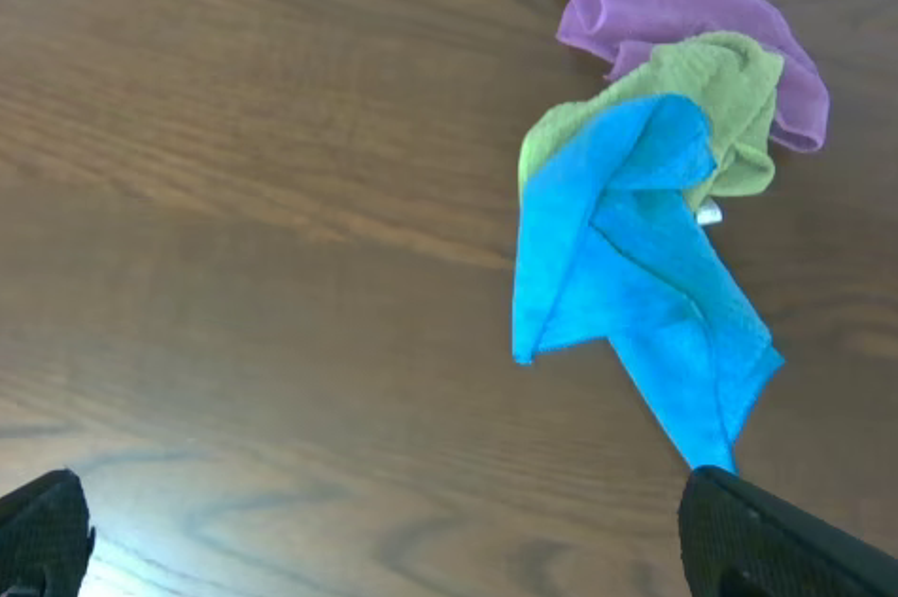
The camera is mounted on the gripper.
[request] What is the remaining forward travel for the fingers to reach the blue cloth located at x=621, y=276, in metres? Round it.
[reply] ~0.32 m
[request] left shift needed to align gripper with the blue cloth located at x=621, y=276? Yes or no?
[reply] No
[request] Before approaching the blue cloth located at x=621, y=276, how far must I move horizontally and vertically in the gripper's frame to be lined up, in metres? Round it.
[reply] 0.17 m right, 0.10 m down
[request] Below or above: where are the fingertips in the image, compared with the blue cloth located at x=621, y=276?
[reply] Below
